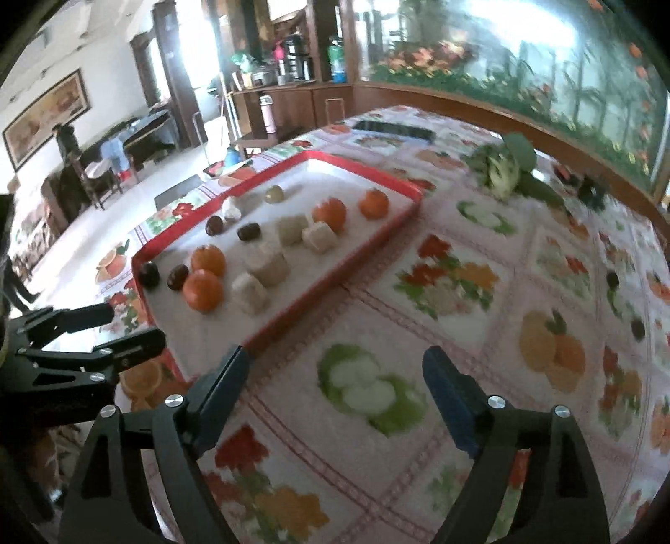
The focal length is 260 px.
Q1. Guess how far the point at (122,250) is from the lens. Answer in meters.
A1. About 0.286 meters.

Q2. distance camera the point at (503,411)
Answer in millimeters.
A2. Estimated at 60 millimeters.

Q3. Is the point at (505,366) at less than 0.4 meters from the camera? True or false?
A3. True.

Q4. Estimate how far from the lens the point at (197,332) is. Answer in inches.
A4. I'd estimate 7.8 inches.

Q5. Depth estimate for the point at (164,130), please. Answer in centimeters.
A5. Looks like 271.4 centimeters.

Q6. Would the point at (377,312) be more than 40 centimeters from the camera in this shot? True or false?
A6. False.

